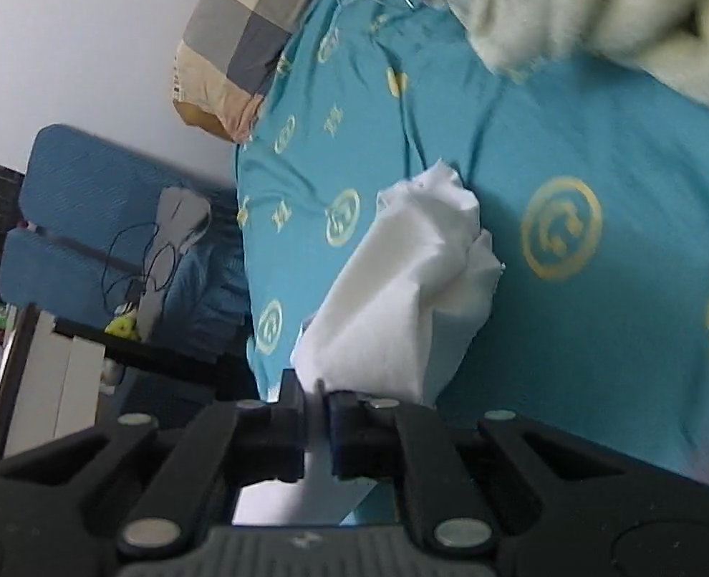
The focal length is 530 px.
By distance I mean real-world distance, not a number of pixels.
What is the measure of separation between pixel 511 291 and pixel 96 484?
0.352 meters

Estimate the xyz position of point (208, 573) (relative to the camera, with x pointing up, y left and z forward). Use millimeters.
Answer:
(-31, 15, 51)

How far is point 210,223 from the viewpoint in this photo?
1.299 m

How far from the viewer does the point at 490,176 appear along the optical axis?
441 mm

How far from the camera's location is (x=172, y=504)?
63 millimetres

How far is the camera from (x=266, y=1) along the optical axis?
100.8cm

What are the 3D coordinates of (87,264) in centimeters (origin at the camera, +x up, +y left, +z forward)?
(6.9, 83.4, 152.0)

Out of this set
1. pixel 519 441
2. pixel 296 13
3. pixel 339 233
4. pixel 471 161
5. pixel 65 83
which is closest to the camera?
pixel 519 441

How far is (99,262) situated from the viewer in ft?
5.096

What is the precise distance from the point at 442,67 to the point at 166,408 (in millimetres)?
1262

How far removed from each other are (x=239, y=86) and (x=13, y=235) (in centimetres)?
95.0

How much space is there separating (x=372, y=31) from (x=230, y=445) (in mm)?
758

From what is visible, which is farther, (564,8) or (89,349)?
(89,349)

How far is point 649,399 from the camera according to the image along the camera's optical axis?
0.869 feet

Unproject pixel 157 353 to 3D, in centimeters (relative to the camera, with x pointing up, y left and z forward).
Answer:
(-14.6, 42.4, 109.9)

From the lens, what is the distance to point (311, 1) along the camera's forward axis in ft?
3.209

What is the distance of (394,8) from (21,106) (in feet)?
3.863

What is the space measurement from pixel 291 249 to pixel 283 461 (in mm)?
675

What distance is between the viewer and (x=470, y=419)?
378mm

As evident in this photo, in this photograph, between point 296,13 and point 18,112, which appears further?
point 18,112

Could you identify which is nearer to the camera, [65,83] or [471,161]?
[471,161]

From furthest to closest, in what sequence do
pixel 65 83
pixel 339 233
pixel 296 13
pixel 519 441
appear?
pixel 65 83, pixel 296 13, pixel 339 233, pixel 519 441

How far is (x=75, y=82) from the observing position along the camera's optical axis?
1.276 metres
